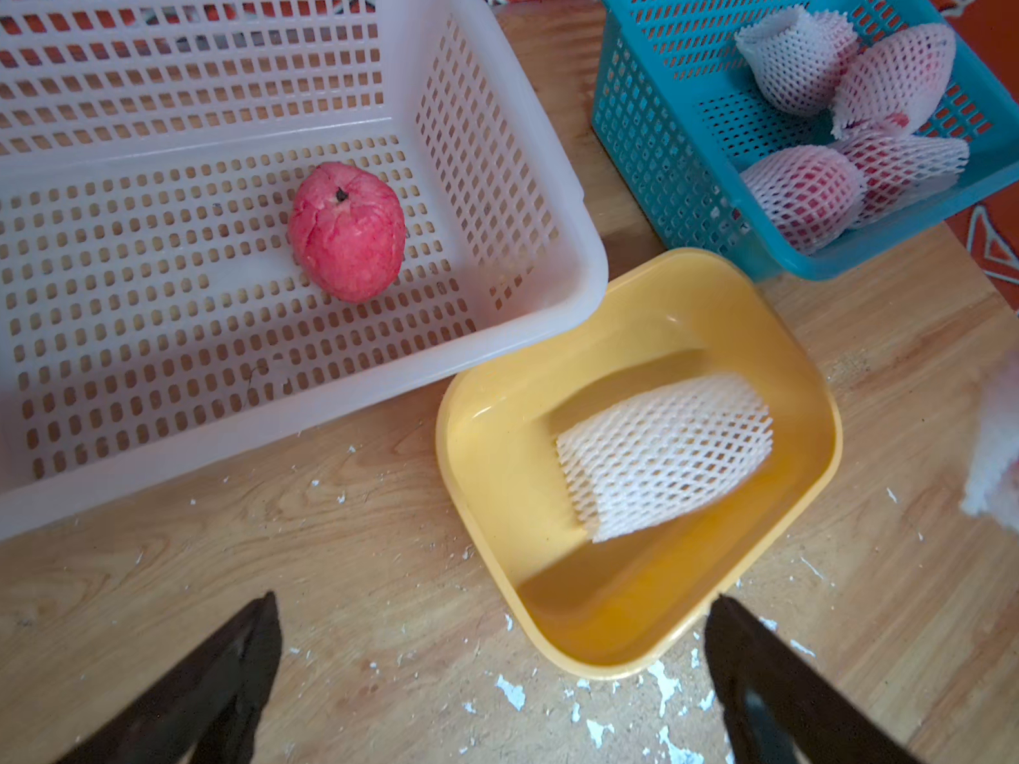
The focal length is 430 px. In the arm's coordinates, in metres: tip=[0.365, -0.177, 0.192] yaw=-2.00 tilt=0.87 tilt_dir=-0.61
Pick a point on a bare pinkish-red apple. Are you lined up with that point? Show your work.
Bare pinkish-red apple: at (346, 227)
Where the gripper would land if lowered straight down: (428, 583)
Gap right in the picture ≈ -0.060 m
Gap up in the picture ≈ 0.168 m
Picture right, in the arm's axes = (cos(yaw), sin(yaw)) = (cos(-2.00), sin(-2.00)) = (-0.416, -0.909)
Picture up, in the arm's axes = (-sin(yaw), cos(yaw)) = (0.909, -0.416)
Move = gap right × picture right + gap up × picture up = -0.060 × (-0.416, -0.909) + 0.168 × (0.909, -0.416) = (0.178, -0.015) m
New position = tip + move = (0.365, -0.177) + (0.178, -0.015) = (0.543, -0.192) m
Distance to move = √(0.178² + (-0.015)²) = 0.179 m
Lined up (within 0.02 m)? 0.179 ≥ 0.02, so no
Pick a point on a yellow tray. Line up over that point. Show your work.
Yellow tray: at (604, 605)
Where the gripper would land if lowered straight down: (428, 583)
Gap right in the picture ≈ 0.104 m
Gap up in the picture ≈ -0.012 m
Picture right, in the arm's axes = (cos(yaw), sin(yaw)) = (cos(-2.00), sin(-2.00)) = (-0.416, -0.909)
Picture up, in the arm's axes = (-sin(yaw), cos(yaw)) = (0.909, -0.416)
Move = gap right × picture right + gap up × picture up = 0.104 × (-0.416, -0.909) + (-0.012) × (0.909, -0.416) = (-0.054, -0.090) m
New position = tip + move = (0.365, -0.177) + (-0.054, -0.090) = (0.311, -0.267) m
Distance to move = √((-0.054)² + (-0.090)²) = 0.105 m
Lined up to begin with (within 0.02 m)? 0.105 ≥ 0.02, so no
